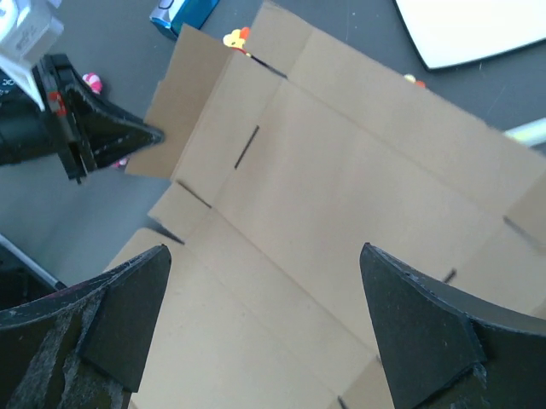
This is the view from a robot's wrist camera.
1. Which is closest to the camera between the point at column 357, row 136 and the point at column 388, row 53?
The point at column 357, row 136.
2. I need to know if the point at column 285, row 254 is closer than 180 millimetres to the camera. True or false?
False.
3. quick check: the point at column 368, row 77 or the point at column 479, row 156 closer to cam?
The point at column 479, row 156.
4. farther from camera: the point at column 301, row 206 or the point at column 124, row 255?
The point at column 124, row 255.
5. Measure the straight-line distance from the point at column 357, row 136 to the point at column 388, row 53. A rough figure will do.
141 millimetres.
6. Kindly provide the distance between the point at column 285, row 254 and the point at column 301, row 206. A rough figure will do.
57 millimetres.
